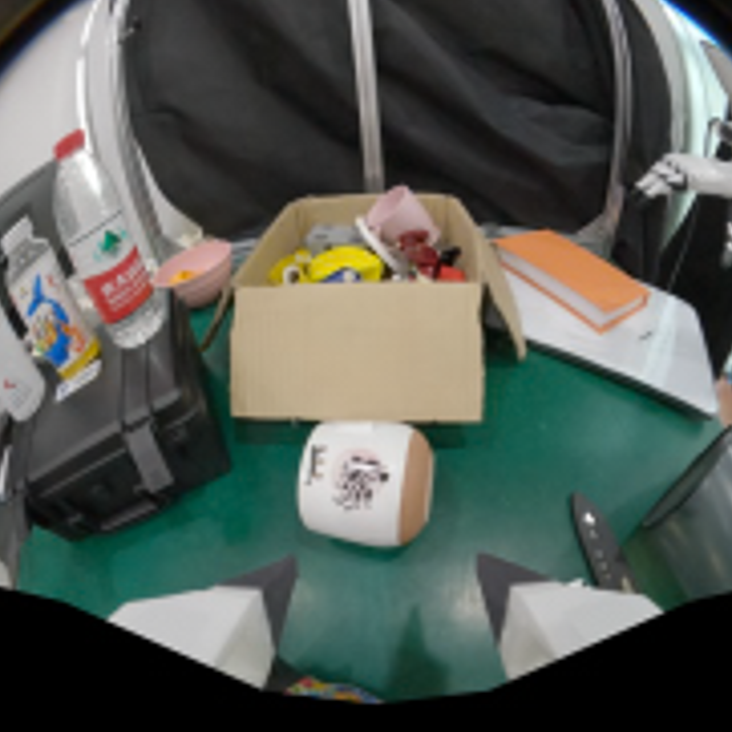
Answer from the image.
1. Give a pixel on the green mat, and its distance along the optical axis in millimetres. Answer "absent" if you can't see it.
(531, 479), 292 millimeters
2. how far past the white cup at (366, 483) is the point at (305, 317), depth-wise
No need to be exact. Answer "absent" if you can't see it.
Something like 111 millimeters.
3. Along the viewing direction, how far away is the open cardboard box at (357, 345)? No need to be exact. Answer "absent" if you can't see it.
I'd estimate 314 millimeters.
